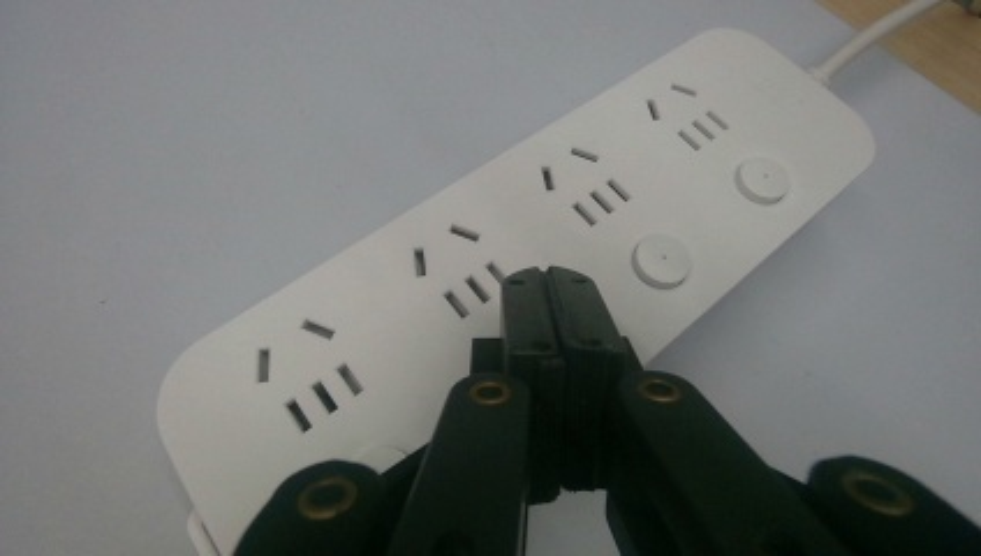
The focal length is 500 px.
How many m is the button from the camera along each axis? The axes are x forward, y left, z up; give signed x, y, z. [0.125, -0.042, 0.004]
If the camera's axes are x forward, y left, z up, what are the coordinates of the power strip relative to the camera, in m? [0.116, 0.025, -0.008]
